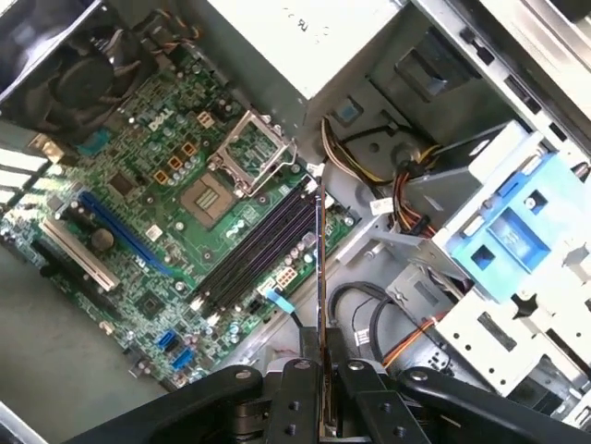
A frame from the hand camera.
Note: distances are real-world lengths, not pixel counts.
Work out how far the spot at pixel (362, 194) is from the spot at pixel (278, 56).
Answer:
My estimate is 0.187 m.
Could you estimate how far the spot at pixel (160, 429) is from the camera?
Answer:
About 0.083 m from the camera.
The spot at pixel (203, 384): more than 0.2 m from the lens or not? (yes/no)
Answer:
No
